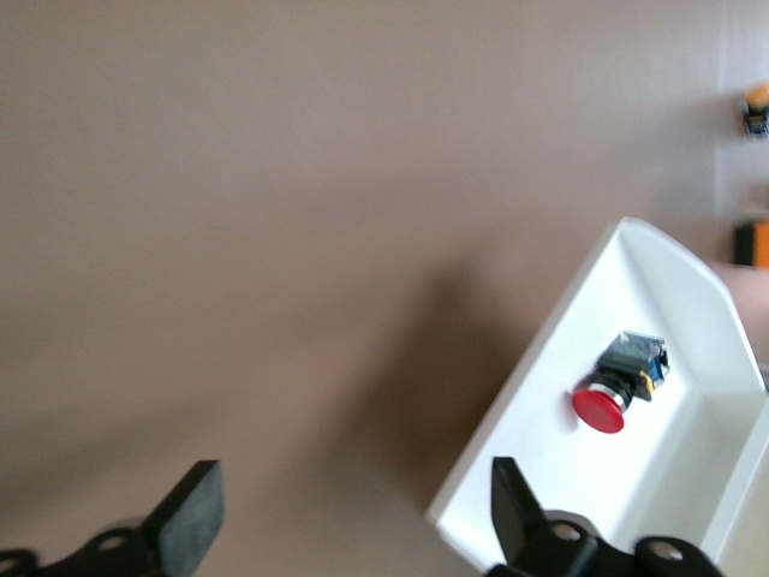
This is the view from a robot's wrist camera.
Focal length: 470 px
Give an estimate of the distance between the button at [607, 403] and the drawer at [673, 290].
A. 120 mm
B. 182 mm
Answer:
A
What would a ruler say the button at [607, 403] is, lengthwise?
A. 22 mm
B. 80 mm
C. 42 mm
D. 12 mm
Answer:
C
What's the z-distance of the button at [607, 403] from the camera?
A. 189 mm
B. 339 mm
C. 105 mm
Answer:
B
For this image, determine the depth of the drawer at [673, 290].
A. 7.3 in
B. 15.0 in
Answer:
B
